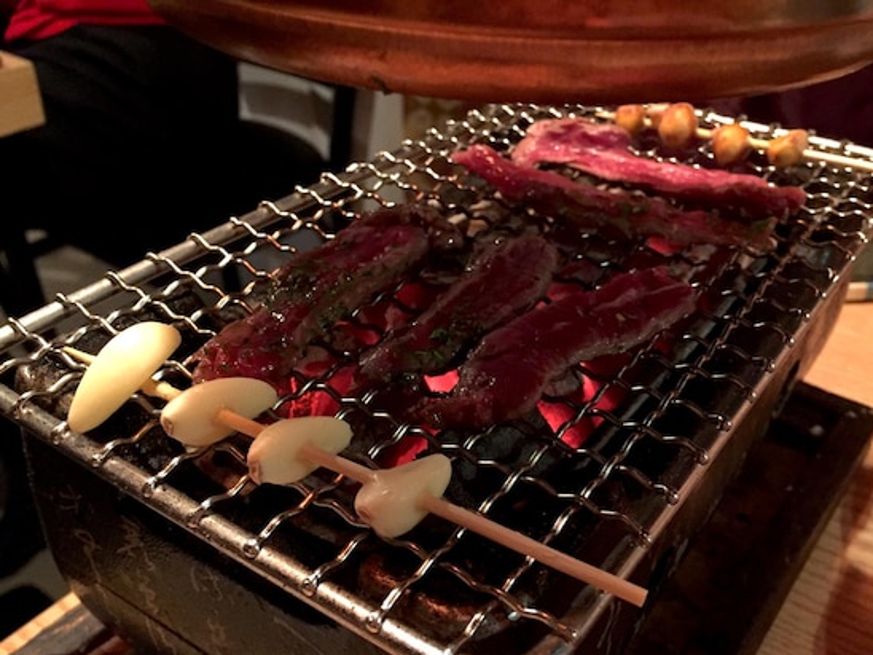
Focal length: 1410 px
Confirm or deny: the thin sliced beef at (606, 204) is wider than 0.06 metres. no
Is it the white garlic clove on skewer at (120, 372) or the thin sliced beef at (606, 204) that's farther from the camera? the thin sliced beef
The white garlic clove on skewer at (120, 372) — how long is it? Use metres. 0.033 metres
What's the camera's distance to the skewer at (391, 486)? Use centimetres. 29.9 centimetres
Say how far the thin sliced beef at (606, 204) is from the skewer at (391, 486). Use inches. 6.9 inches
